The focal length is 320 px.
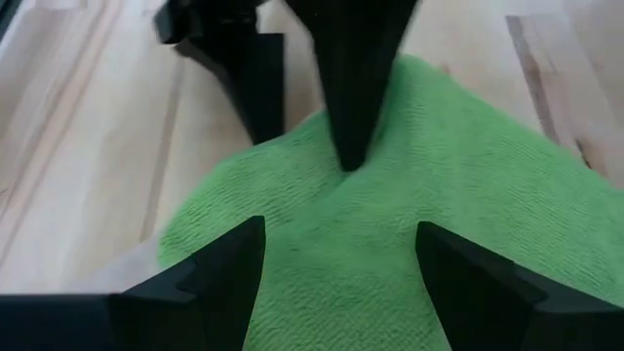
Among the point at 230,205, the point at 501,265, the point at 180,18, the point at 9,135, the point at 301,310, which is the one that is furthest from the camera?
the point at 9,135

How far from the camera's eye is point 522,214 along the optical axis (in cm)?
12.5

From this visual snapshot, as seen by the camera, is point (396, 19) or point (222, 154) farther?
point (222, 154)

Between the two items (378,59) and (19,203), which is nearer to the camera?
(378,59)

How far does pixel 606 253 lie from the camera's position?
0.387 feet

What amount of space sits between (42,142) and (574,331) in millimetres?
246

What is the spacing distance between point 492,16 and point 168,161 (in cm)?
22.9

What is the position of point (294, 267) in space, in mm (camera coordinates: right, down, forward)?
(-6, 32, 112)

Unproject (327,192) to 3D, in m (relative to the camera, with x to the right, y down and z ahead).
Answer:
(0.006, 0.007, 0.131)

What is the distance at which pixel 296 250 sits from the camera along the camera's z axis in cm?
11.5

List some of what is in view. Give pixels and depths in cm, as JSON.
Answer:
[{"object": "green towel", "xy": [430, 195], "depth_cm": 12.4}]

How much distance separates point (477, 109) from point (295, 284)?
11.4 cm

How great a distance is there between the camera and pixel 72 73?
20.5 cm

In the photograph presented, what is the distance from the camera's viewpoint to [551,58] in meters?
0.196

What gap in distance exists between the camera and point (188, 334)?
0.174 feet

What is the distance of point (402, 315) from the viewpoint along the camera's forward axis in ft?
0.341

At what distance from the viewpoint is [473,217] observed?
0.124 meters

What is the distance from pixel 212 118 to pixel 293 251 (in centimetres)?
10.8
